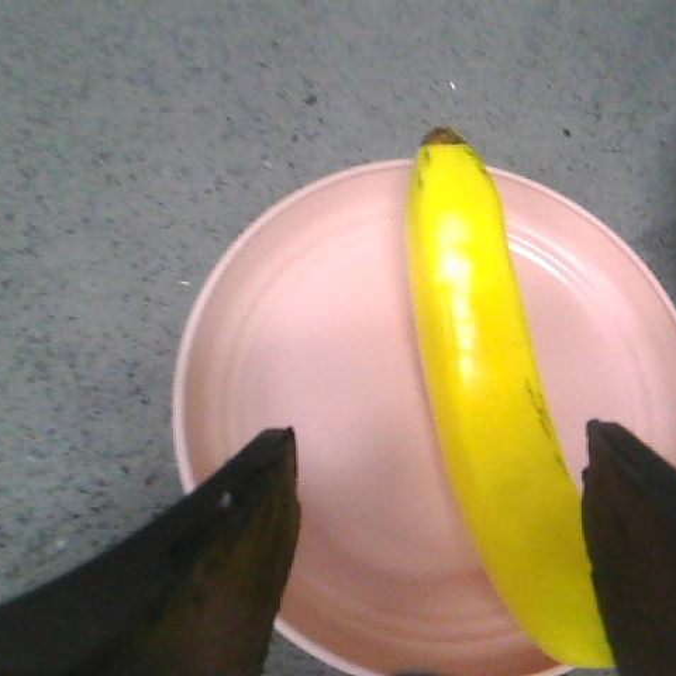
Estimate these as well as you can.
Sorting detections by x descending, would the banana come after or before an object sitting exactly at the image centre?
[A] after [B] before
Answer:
B
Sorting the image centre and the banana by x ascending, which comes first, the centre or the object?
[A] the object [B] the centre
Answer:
B
